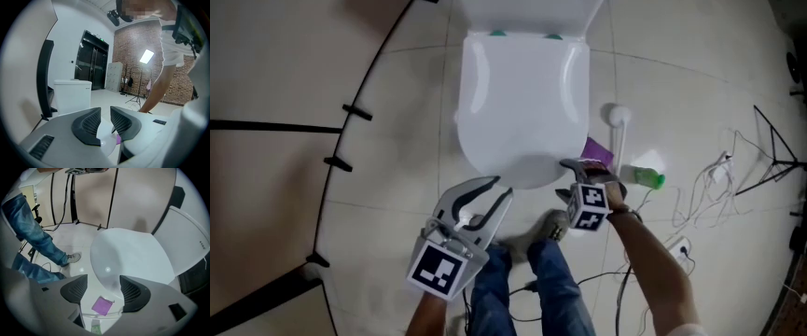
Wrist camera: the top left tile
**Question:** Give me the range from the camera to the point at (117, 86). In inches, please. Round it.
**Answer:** It's 113 inches away.

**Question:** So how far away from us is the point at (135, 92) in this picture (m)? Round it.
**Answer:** 2.45 meters from the camera.

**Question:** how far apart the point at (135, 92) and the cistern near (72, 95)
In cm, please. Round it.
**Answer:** Straight line: 285 centimeters.

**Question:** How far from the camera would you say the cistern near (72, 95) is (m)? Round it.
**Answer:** Looks like 0.39 meters.

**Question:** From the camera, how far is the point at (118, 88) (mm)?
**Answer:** Somewhere near 2928 millimeters.

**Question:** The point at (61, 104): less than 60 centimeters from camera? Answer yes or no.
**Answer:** yes

